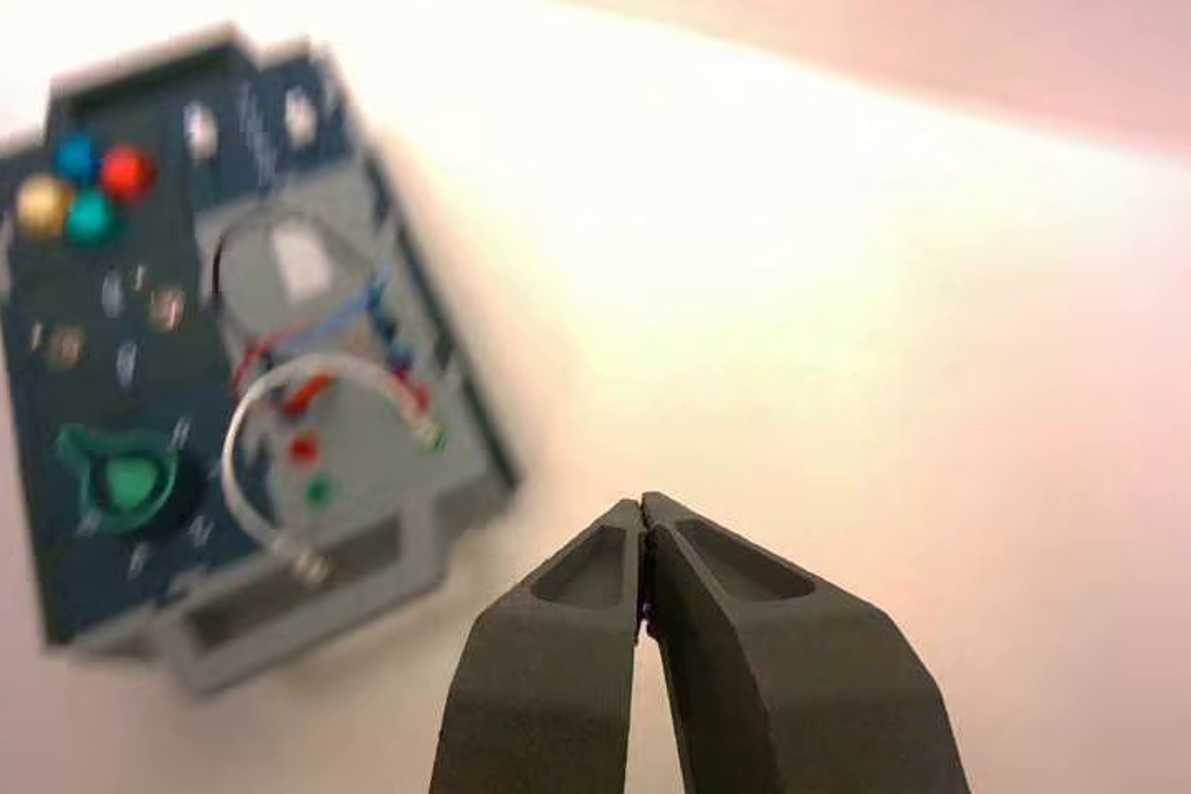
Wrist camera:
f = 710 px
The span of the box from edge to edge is 21.7 cm.
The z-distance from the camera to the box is 31.6 cm.
